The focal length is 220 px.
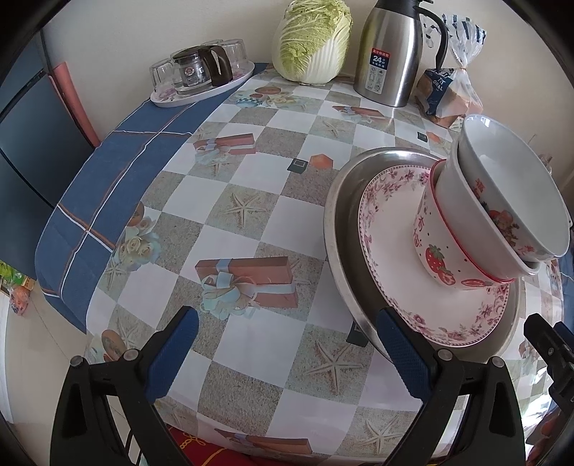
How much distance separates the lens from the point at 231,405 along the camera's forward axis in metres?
0.15

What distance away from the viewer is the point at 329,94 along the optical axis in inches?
13.97

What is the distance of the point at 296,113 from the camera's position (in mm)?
318

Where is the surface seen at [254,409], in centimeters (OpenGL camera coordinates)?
(-2.7, -14.0, -14.9)

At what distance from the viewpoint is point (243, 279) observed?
20.2 cm

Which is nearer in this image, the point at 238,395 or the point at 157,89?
the point at 238,395

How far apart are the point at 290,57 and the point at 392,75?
0.20m

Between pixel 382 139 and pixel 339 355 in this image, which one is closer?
pixel 339 355

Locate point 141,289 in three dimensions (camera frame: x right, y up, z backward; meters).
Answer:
(-0.156, -0.047, -0.197)

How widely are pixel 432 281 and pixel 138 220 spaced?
0.33 m

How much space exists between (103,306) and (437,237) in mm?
335

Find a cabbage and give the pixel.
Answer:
[312,39]

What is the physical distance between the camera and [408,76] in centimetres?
28.4

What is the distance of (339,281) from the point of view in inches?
5.33

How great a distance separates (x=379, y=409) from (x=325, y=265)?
148 mm

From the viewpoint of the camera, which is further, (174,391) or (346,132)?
(346,132)

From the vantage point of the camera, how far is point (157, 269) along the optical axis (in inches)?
8.15

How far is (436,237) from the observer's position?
12.6cm

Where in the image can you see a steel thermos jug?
(391, 53)
